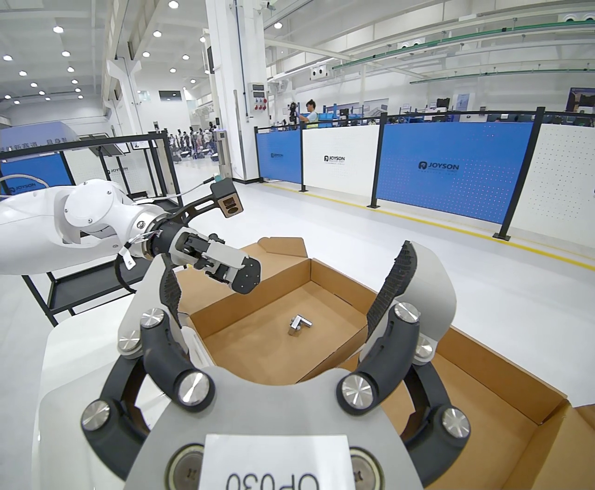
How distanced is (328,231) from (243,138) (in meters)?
2.43

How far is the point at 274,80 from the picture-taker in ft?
17.33

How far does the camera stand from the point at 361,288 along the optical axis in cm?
46.5

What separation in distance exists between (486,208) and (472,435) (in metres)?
2.63

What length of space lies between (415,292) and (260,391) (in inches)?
2.46

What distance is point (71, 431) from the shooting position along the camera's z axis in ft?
0.94

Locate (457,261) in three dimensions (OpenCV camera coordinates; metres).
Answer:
(1.455, 0.148, 1.723)

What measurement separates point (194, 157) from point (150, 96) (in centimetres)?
153.4

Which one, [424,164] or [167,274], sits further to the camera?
[424,164]

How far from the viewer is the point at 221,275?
13.57 inches

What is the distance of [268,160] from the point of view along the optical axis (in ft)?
12.92

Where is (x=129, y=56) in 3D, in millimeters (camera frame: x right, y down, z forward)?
(-3019, -3880, 4455)

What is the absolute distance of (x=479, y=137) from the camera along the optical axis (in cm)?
191.0

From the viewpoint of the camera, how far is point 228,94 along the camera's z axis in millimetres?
3502

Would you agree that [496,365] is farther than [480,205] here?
No

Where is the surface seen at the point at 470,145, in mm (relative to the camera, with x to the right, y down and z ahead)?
(1856, -941, 1985)

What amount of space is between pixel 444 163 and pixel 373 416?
2877 millimetres

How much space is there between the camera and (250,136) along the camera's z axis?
3841mm

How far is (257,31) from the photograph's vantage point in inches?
123.47

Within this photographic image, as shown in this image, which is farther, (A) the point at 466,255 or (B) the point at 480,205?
(B) the point at 480,205

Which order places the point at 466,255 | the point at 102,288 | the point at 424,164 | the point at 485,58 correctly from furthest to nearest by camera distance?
the point at 485,58
the point at 424,164
the point at 466,255
the point at 102,288

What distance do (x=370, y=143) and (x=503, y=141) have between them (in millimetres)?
1279

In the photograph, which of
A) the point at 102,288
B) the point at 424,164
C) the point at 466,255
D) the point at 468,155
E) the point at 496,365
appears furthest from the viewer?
the point at 424,164
